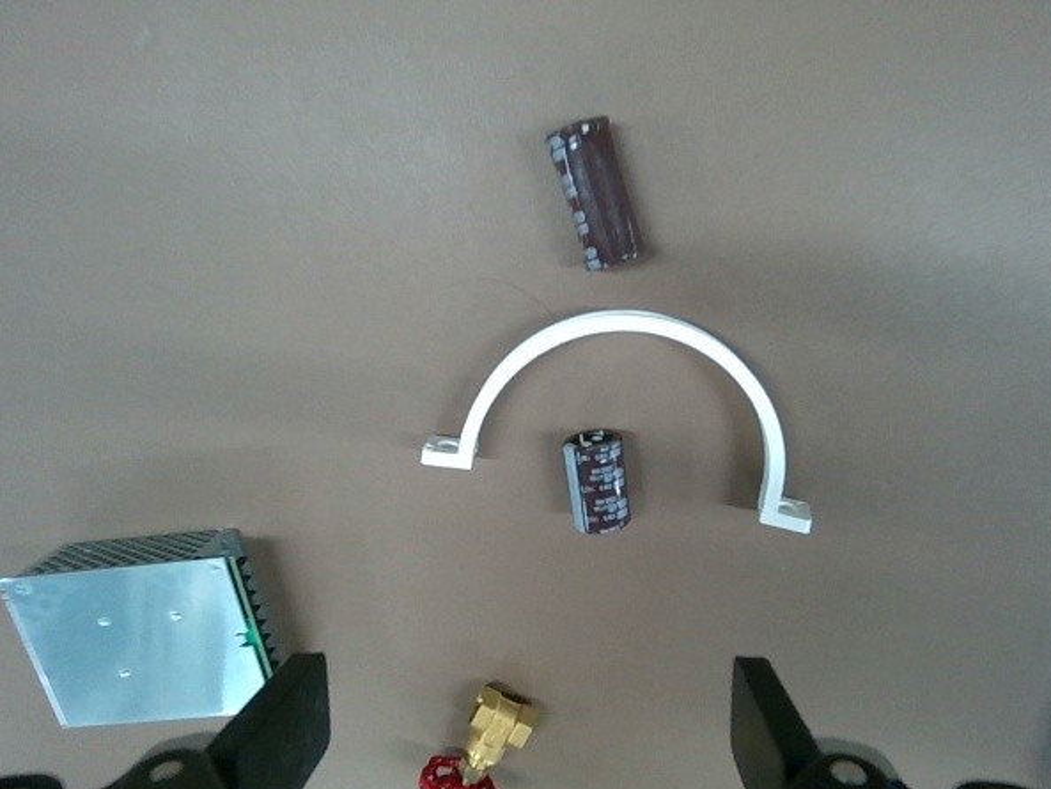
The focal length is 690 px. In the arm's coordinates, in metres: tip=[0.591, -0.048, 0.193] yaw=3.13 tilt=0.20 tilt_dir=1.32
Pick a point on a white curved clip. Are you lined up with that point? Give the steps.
White curved clip: at (454, 453)
Where the gripper would land: (568, 457)
Error right in the image ≈ -0.057 m
Error up in the image ≈ 0.001 m
Image right, in the arm's axes = (cos(yaw), sin(yaw)) = (cos(3.13), sin(3.13)) = (-1.000, 0.012)
Image up, in the arm's axes = (-sin(yaw), cos(yaw)) = (-0.012, -1.000)
Move = error right × image right + error up × image up = -0.057 × (-1.000, 0.012) + 0.001 × (-0.012, -1.000) = (0.057, -0.002) m
Goal = tip + move = (0.591, -0.048) + (0.057, -0.002) = (0.648, -0.050) m
Distance to move = √(0.057² + (-0.002)²) = 0.057 m
Lined up (within 0.02 m)? 0.057 ≥ 0.02, so no
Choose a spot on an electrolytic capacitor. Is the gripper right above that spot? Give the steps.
Electrolytic capacitor: at (585, 155)
Where the gripper would land: (568, 457)
Error right in the image ≈ 0.009 m
Error up in the image ≈ 0.137 m
Image right, in the arm's axes = (cos(yaw), sin(yaw)) = (cos(3.13), sin(3.13)) = (-1.000, 0.012)
Image up, in the arm's axes = (-sin(yaw), cos(yaw)) = (-0.012, -1.000)
Move = error right × image right + error up × image up = 0.009 × (-1.000, 0.012) + 0.137 × (-0.012, -1.000) = (-0.011, -0.137) m
Goal = tip + move = (0.591, -0.048) + (-0.011, -0.137) = (0.580, -0.185) m
Distance to move = √((-0.011)² + (-0.137)²) = 0.137 m
Lined up (within 0.02 m)? 0.137 ≥ 0.02, so no
